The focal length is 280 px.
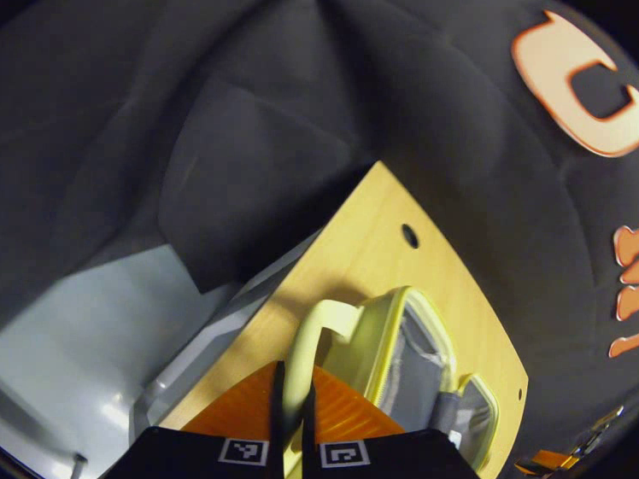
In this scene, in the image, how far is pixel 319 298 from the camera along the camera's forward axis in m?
0.30

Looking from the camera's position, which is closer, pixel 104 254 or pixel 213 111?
pixel 213 111

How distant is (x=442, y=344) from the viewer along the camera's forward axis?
0.997 ft

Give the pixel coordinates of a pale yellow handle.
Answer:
[313, 335]

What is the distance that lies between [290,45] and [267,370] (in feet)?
1.92

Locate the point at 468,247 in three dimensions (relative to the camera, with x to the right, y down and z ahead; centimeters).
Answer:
(37.3, 1.7, 61.0)

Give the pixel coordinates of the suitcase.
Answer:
[385,341]

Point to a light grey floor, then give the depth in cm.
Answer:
[90,332], 63.4 cm

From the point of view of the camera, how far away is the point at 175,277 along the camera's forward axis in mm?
911

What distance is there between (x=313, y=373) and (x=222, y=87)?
593 mm

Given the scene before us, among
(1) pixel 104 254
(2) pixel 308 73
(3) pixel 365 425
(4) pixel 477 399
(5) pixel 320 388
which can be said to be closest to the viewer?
(3) pixel 365 425

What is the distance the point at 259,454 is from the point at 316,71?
60.9cm

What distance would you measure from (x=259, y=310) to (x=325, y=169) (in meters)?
0.48

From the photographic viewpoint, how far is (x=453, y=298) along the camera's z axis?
53.7 cm

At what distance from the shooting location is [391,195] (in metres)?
0.56

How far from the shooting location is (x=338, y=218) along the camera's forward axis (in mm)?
403

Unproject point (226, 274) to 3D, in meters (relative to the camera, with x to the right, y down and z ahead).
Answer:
(-0.310, 0.133, 0.872)

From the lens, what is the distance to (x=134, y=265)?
83.6 cm

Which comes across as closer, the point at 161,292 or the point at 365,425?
the point at 365,425

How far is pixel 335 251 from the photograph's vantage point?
1.183 feet
